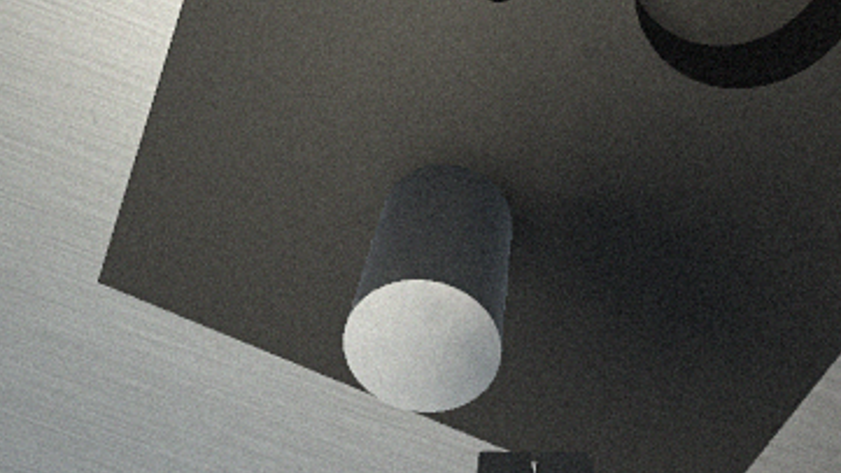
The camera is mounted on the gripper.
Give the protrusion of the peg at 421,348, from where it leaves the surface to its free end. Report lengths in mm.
48 millimetres
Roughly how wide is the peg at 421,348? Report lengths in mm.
28 millimetres
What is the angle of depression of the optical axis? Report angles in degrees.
62 deg
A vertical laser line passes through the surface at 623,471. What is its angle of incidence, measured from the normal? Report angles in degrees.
0 deg
